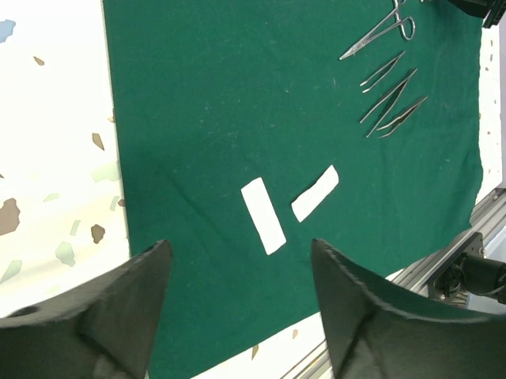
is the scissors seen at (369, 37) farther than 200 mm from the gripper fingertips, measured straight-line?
Yes

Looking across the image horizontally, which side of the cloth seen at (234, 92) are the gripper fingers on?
Right

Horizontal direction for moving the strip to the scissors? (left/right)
Right

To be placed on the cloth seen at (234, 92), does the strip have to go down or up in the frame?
Up

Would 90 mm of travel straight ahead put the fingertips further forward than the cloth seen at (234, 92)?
No

